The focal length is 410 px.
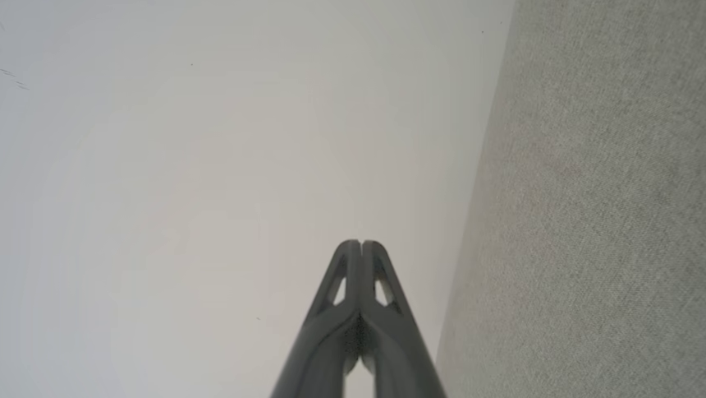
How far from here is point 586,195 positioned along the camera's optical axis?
211 millimetres

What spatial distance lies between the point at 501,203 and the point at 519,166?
0.043 m

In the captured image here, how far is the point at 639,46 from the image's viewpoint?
171 mm

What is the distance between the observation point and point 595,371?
0.674 feet

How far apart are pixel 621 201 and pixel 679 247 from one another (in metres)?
0.036

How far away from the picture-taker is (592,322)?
0.679 ft

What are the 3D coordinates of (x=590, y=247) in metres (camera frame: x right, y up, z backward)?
(0.122, -0.025, -0.208)

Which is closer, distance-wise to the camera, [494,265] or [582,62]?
[582,62]

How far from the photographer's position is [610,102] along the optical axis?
0.192 m

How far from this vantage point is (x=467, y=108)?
1.914ft

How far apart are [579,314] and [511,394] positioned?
0.119 metres

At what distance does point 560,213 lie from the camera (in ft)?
0.777

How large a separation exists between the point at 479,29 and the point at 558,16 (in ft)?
1.060

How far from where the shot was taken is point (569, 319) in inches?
8.99

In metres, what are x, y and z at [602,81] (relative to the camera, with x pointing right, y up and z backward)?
(0.124, 0.058, -0.197)

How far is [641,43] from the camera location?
170 millimetres

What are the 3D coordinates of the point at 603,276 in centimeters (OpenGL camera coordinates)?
(12.3, -3.8, -19.8)

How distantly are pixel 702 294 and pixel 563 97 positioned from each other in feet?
0.430
